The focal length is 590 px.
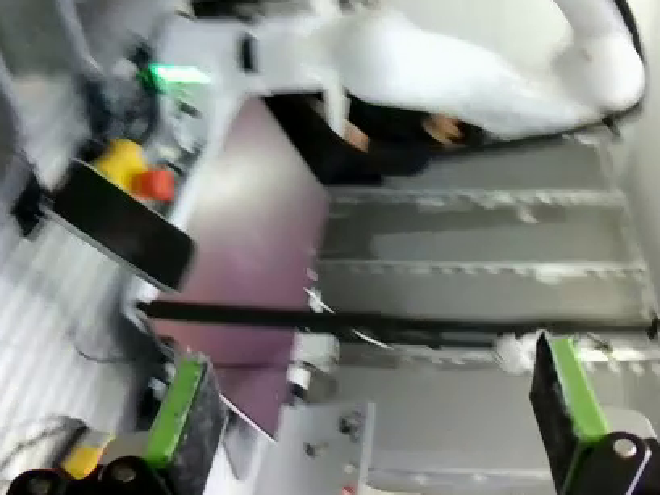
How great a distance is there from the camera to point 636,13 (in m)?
3.214

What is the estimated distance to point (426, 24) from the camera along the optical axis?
3.518m

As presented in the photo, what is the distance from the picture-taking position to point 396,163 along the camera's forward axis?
2640 millimetres

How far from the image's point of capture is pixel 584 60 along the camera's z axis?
73.9cm

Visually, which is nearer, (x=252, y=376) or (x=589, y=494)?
(x=589, y=494)

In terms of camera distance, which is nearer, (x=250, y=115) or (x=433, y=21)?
(x=250, y=115)

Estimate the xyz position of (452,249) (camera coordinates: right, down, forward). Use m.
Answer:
(0.739, 0.015, 3.463)

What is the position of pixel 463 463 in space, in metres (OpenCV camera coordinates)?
(0.690, 1.099, 2.785)

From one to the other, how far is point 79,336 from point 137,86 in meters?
0.358

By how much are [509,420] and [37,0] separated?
3.039m

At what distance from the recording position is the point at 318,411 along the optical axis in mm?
1140

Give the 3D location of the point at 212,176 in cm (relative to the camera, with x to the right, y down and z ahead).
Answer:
(-19.8, -11.9, 96.2)

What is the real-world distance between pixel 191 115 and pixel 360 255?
264.8cm

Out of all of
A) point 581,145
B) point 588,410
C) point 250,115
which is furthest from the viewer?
point 581,145

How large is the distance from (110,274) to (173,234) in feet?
0.678

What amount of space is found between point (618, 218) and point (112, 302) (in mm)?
3511

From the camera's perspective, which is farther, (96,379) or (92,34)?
(96,379)

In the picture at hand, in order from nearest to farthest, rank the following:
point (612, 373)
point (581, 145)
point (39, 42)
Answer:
1. point (39, 42)
2. point (612, 373)
3. point (581, 145)

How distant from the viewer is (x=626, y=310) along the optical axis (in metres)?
3.060

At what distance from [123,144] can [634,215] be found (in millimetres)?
3646

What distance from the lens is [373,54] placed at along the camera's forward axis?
74.5cm

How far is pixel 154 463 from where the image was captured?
0.105m

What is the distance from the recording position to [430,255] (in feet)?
11.305
